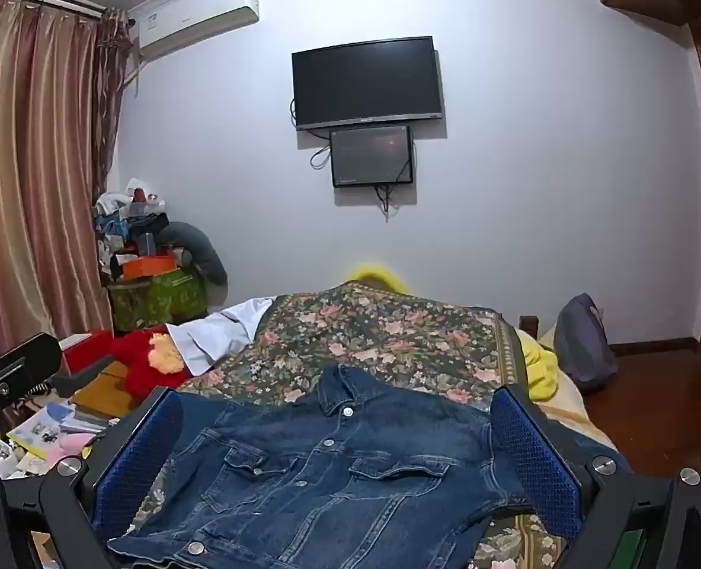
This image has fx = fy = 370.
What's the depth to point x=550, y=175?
62.4in
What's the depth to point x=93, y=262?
66.8in
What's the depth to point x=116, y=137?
79.6in
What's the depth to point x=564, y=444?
3.0in
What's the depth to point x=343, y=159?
67.8in
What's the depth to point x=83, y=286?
64.7in
